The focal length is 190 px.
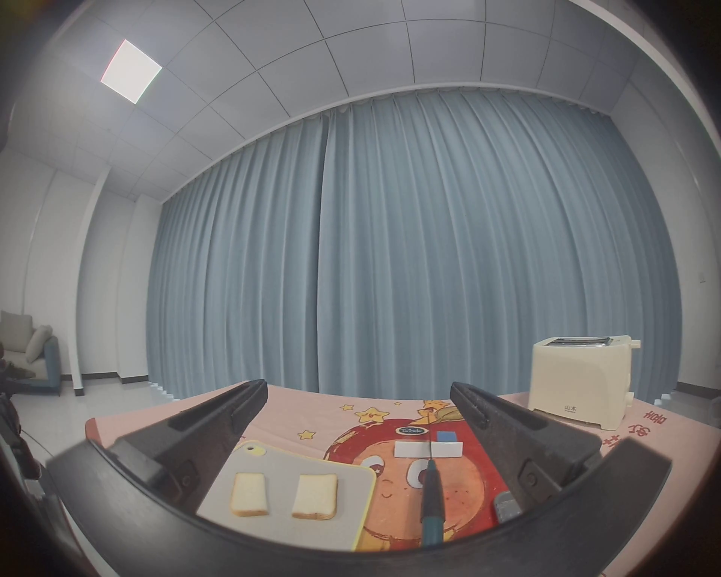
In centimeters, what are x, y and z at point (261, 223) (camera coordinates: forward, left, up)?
(141.0, 78.7, 51.7)

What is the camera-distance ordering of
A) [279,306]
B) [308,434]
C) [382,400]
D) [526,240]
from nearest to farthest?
[308,434] → [382,400] → [526,240] → [279,306]

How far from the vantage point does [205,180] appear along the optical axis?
1.846 meters

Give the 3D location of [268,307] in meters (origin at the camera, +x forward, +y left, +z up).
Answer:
(1.274, 0.632, -0.131)

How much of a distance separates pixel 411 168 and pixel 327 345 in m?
1.215

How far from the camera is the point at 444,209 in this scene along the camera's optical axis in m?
1.027

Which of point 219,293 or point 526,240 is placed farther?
point 219,293

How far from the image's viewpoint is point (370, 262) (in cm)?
112.6

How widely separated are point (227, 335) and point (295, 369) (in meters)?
0.697

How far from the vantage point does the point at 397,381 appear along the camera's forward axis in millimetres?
972

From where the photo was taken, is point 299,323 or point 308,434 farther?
point 299,323

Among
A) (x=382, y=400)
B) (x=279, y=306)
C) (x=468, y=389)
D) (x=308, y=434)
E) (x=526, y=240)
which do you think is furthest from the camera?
(x=279, y=306)

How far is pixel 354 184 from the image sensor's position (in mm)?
1192

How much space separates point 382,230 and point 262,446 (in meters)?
1.087

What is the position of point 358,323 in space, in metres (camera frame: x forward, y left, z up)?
(1.073, 0.006, -0.193)

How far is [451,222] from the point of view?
1.002 m

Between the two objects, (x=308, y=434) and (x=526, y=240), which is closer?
(x=308, y=434)

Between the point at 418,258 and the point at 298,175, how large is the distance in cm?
113.5

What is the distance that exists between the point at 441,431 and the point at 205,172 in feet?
10.628

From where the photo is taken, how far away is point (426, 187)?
1.074 meters

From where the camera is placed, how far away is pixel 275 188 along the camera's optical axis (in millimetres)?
1410

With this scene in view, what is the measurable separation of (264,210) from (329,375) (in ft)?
4.362

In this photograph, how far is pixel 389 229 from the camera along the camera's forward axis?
1098 mm
